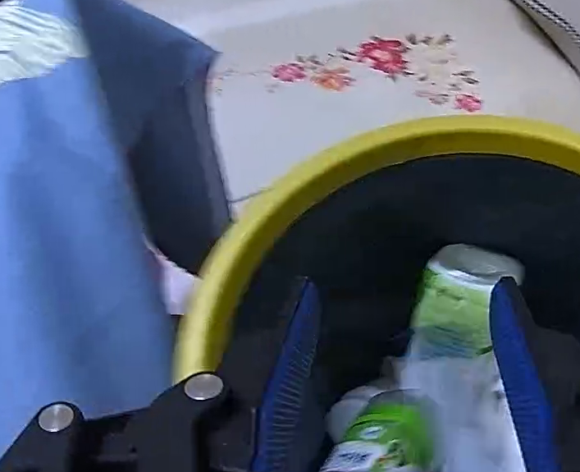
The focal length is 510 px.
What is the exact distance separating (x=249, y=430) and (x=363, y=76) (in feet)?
3.27

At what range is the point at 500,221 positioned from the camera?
24.8 cm

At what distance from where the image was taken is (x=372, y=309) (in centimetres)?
29.5

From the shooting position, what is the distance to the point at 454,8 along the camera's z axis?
108.7 cm

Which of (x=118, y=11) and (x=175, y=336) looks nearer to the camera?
(x=175, y=336)

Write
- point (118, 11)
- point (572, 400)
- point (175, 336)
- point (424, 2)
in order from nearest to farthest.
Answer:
1. point (572, 400)
2. point (175, 336)
3. point (118, 11)
4. point (424, 2)

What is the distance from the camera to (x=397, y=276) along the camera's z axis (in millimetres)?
281

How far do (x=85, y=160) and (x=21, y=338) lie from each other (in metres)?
0.10

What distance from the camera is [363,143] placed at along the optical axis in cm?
22.8

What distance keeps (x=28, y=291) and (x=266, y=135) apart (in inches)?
31.58

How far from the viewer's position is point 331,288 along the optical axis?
26.8 cm

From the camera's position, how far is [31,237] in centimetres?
18.6

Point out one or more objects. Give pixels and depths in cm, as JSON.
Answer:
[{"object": "yellow-rimmed trash bin", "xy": [490, 140], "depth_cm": 22.0}]

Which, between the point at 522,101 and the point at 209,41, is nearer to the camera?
the point at 522,101

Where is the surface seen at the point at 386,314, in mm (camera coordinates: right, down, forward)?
(58, 49, 303)

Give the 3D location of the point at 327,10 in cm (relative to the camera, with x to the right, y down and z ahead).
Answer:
(8.0, -56.4, 118.0)

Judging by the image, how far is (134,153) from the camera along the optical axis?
37.9 cm

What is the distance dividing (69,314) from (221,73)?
3.313 ft
